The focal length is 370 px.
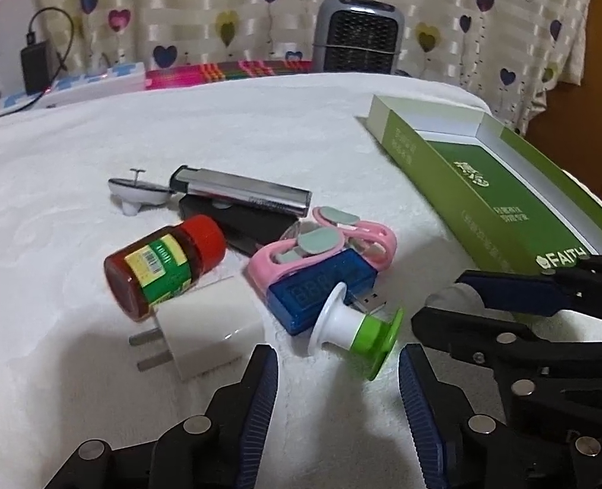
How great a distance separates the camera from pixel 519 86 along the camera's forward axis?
2.695ft

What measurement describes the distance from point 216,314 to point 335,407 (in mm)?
61

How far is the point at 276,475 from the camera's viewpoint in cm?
11.3

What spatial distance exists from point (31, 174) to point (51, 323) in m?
0.159

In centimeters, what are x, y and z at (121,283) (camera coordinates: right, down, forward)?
(-7.6, 1.6, 14.1)

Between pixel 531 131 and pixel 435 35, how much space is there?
49.3 centimetres

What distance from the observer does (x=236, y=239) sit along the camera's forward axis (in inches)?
7.55

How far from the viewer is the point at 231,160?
0.269 metres

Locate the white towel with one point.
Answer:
[10, 272]

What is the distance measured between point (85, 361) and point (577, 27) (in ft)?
4.014

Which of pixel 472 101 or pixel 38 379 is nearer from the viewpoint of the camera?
pixel 38 379

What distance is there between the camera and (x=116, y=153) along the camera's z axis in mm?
262

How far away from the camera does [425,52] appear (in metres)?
0.774

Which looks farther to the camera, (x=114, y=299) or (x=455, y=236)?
(x=455, y=236)

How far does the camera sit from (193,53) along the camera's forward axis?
0.612 meters

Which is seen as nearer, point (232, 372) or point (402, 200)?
point (232, 372)

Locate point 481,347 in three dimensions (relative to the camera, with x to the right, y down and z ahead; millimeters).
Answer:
(64, 37, 115)

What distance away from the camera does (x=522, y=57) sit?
765mm
